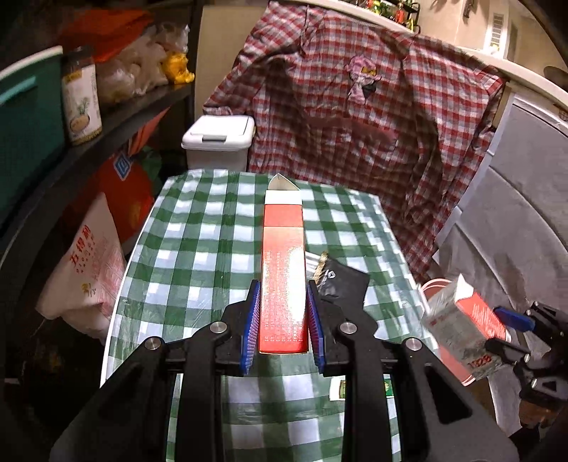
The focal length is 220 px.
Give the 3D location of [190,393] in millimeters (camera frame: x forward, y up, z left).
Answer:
(45, -46, 27)

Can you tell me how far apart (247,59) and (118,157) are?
0.453 m

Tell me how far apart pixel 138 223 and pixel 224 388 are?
46.5 cm

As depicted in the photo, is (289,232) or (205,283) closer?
(289,232)

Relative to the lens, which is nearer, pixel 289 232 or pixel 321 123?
pixel 289 232

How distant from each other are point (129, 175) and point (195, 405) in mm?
542

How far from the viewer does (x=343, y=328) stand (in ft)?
0.250

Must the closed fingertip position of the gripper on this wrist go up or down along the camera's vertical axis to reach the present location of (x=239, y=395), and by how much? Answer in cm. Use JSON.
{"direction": "down", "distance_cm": 14.0}

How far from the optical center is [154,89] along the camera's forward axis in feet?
1.487

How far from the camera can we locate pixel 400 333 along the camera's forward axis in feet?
0.854

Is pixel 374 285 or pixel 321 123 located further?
pixel 321 123

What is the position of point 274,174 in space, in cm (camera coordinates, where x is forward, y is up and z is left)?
(82.0, 21.9, 4.0)

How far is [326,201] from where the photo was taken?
0.444m

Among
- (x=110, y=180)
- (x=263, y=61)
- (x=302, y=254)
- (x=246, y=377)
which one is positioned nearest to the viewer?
(x=302, y=254)

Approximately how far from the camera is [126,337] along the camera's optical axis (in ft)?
0.627

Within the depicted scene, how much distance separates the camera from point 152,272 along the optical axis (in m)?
0.264

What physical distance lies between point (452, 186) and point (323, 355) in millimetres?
658

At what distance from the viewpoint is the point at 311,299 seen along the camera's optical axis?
0.332ft

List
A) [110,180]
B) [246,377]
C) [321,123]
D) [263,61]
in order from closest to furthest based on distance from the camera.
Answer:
[246,377], [110,180], [263,61], [321,123]

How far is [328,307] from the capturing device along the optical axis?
0.093 m

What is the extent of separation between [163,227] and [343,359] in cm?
34.1

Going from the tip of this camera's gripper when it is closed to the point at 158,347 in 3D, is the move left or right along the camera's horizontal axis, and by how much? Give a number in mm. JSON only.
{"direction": "left", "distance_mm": 46}

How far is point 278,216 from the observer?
137mm

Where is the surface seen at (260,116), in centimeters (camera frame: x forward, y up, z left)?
(65.3, 38.3, 8.2)

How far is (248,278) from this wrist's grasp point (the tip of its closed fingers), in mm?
170

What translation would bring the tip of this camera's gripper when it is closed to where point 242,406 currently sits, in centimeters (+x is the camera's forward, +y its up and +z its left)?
(4.3, -15.0, 4.5)

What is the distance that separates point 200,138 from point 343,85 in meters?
0.455
